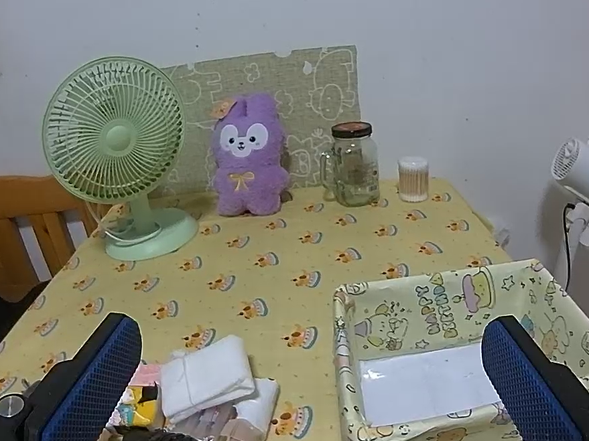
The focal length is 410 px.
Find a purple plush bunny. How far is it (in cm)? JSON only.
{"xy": [248, 137], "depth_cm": 72.8}
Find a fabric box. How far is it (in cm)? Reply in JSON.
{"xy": [408, 336], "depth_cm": 35.9}
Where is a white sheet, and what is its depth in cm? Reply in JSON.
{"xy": [408, 388], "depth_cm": 33.6}
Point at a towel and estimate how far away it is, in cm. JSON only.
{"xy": [211, 376], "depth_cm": 32.9}
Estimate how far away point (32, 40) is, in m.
0.702
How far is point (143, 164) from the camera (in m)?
0.565
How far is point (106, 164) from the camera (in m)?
0.524
